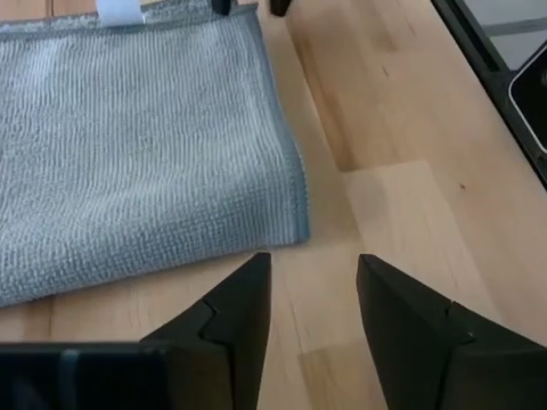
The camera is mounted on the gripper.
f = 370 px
[request] please estimate depth for the point at (158, 149)
[1] 493 mm
[2] 869 mm
[3] 159 mm
[4] 280 mm
[reply] 3
[request] What distance is the point at (317, 91) from the camera at?
[1] 46 mm
[2] 189 mm
[3] 384 mm
[4] 93 mm
[reply] 2
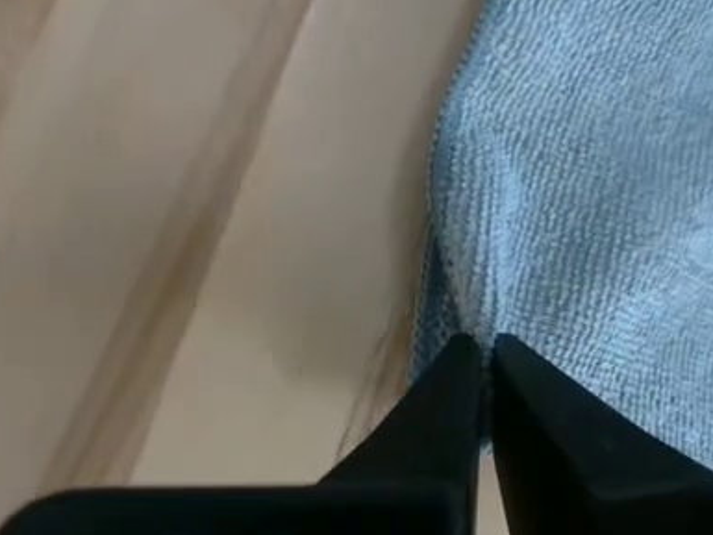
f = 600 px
[request] please estimate depth for the point at (95, 300)
[1] 223 mm
[2] 66 mm
[3] 121 mm
[4] 36 mm
[reply] 3
[request] What distance is the point at (54, 298) from the camera at?
[1] 233 mm
[2] 453 mm
[3] 120 mm
[4] 881 mm
[reply] 3
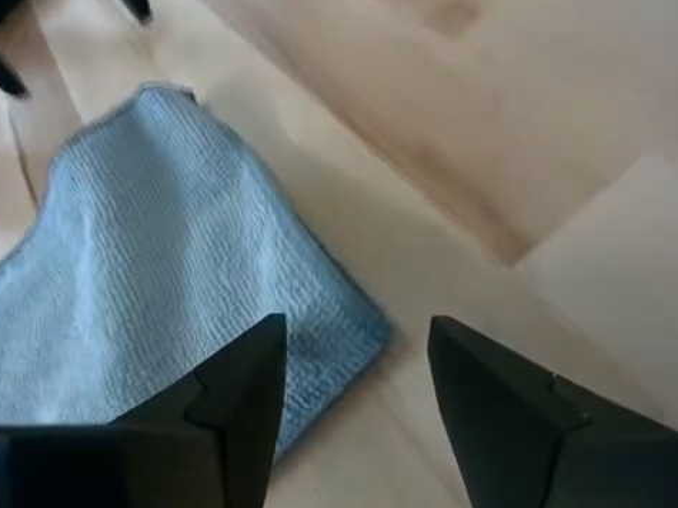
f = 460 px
[request] please estimate depth for the point at (614, 393)
[1] 59 mm
[2] 37 mm
[3] 94 mm
[reply] 3
[request] What distance is the point at (584, 341) from the camera at?
[1] 101 mm
[2] 154 mm
[reply] 1
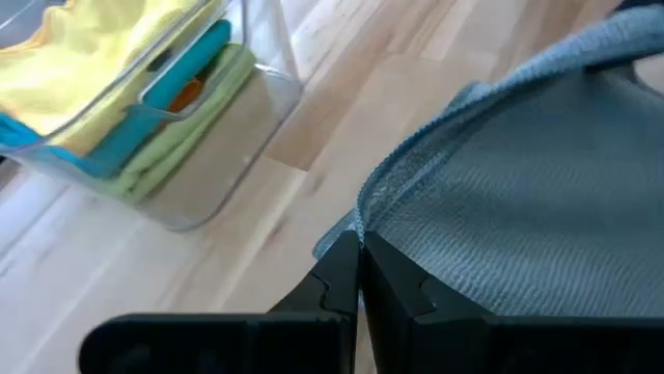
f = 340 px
[request] please estimate depth for the point at (65, 69)
[1] 237 mm
[2] 128 mm
[3] 819 mm
[4] 441 mm
[reply] 1
[request] What distance is the point at (141, 20) from the camera at?
[1] 242 mm
[2] 124 mm
[3] 929 mm
[4] 474 mm
[reply] 1
